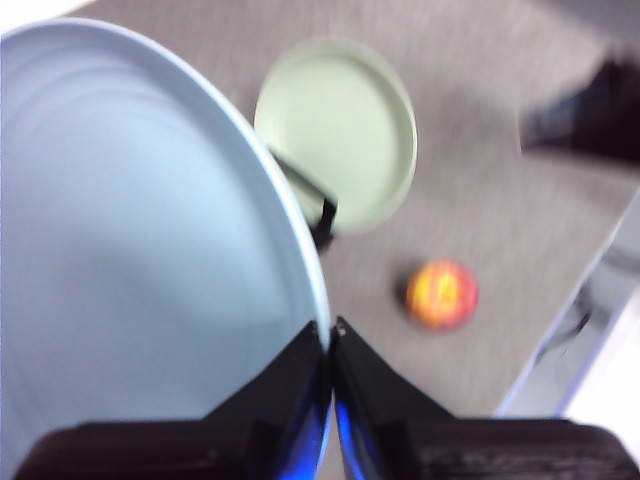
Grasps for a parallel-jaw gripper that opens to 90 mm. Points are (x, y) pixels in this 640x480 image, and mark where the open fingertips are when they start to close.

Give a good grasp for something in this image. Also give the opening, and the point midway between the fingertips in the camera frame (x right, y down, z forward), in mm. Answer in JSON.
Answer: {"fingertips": [[407, 271], [470, 329]], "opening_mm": 90, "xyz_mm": [121, 65, 499]}

